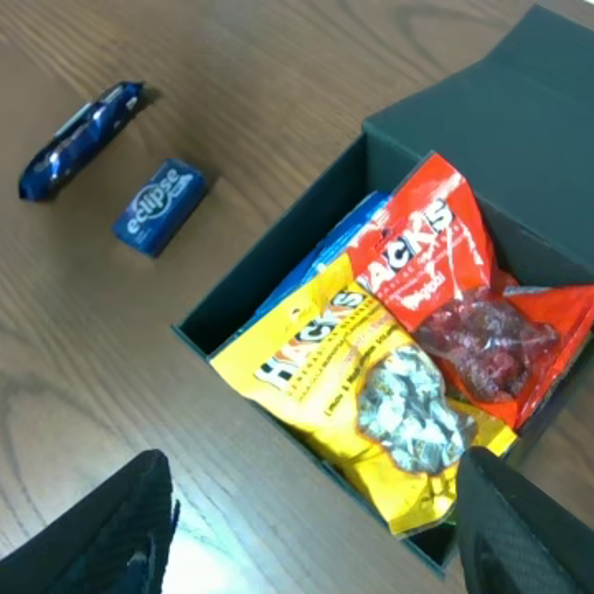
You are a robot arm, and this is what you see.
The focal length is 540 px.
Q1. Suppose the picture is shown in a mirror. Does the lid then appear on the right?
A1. No.

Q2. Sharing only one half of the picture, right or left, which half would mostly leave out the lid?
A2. Left.

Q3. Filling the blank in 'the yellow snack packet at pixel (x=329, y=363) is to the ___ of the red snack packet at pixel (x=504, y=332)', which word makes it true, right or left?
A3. Left.

